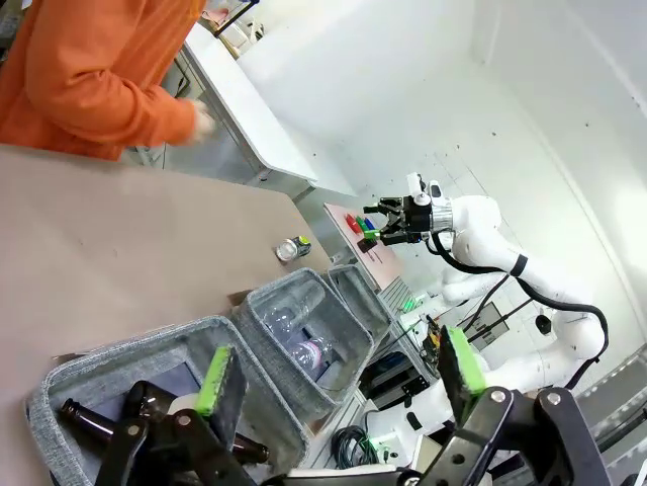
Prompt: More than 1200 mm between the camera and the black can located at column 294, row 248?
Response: no

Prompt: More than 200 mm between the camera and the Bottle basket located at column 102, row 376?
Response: yes

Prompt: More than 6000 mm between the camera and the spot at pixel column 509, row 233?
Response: no

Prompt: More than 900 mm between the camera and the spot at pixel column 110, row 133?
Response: no

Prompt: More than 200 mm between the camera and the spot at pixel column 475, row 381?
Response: no

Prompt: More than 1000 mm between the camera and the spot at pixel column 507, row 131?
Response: yes

